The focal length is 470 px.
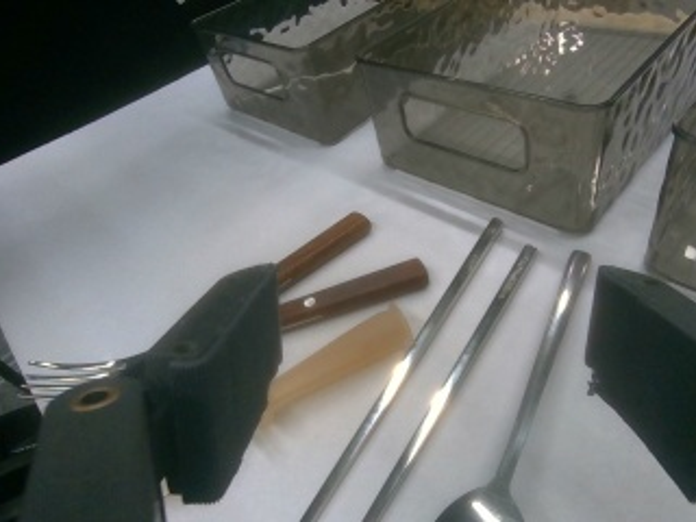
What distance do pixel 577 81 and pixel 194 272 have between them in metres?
0.311

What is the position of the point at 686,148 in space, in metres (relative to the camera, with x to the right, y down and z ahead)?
(0.127, -0.042, 0.166)

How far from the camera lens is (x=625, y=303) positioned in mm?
81

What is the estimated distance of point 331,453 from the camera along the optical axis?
195mm

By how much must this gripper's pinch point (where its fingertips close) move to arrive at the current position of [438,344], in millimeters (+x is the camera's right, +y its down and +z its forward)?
(23, 32, 107)

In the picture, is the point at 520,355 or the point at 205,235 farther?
the point at 205,235

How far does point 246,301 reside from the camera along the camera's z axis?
8.3 cm

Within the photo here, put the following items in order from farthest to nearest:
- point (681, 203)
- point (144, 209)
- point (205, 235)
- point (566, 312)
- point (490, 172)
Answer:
point (144, 209) > point (205, 235) > point (490, 172) > point (566, 312) > point (681, 203)

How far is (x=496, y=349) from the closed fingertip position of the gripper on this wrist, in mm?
114

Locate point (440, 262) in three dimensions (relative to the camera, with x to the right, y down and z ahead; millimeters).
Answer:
(51, 1, 255)

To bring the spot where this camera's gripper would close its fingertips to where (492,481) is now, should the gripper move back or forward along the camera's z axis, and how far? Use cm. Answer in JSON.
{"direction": "forward", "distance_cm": 5.7}

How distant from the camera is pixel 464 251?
25.6 centimetres

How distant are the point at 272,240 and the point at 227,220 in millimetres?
46

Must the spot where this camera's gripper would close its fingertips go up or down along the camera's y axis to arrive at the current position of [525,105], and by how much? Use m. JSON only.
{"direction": "up", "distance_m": 0.078}

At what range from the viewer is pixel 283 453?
200mm

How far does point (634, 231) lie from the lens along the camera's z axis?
235 millimetres

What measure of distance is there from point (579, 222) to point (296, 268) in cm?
15.4

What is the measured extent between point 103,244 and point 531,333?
11.46 inches

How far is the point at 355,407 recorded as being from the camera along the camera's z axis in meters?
0.206

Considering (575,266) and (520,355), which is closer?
(520,355)

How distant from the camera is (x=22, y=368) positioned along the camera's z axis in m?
0.276

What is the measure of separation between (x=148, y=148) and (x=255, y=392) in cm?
40.4

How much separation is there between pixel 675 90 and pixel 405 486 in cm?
25.6

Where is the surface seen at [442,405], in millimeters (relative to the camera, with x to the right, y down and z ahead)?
(40, 61, 196)

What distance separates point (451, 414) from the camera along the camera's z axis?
193 millimetres

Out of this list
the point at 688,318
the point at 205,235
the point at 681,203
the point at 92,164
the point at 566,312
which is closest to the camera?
the point at 688,318

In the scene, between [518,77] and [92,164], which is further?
[92,164]
